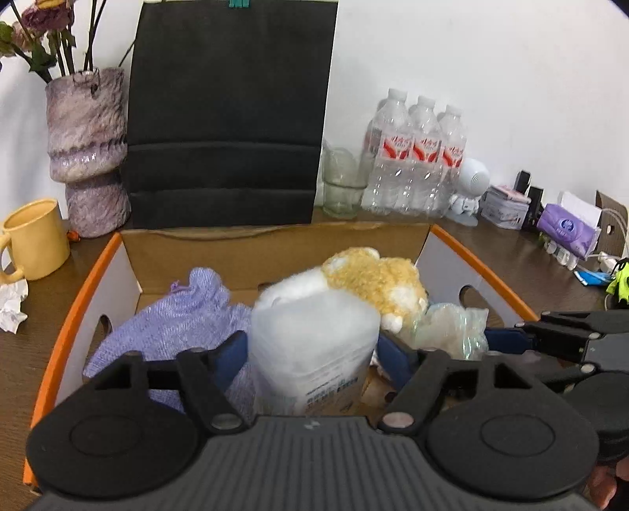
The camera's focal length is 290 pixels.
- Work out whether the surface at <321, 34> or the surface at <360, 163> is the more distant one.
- the surface at <360, 163>
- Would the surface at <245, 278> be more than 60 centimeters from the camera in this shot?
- nope
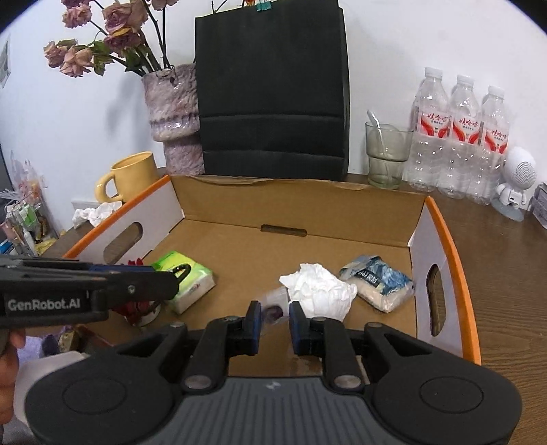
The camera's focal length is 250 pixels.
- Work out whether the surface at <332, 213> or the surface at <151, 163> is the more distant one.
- the surface at <151, 163>
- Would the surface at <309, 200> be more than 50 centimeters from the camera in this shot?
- nope
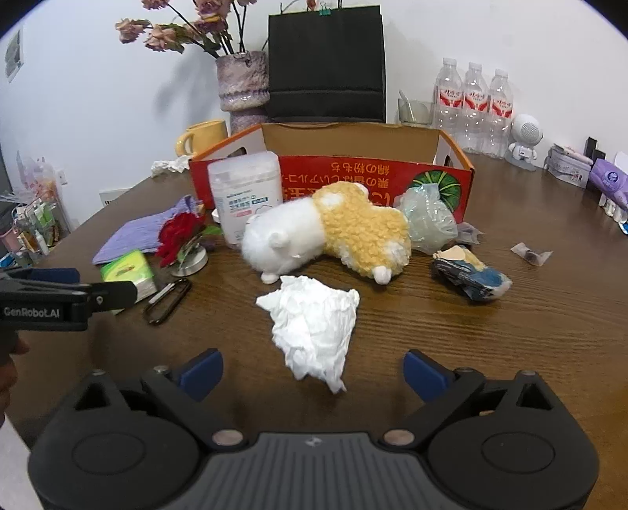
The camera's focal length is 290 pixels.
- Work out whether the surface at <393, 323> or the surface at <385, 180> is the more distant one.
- the surface at <385, 180>
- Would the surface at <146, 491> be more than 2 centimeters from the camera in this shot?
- yep
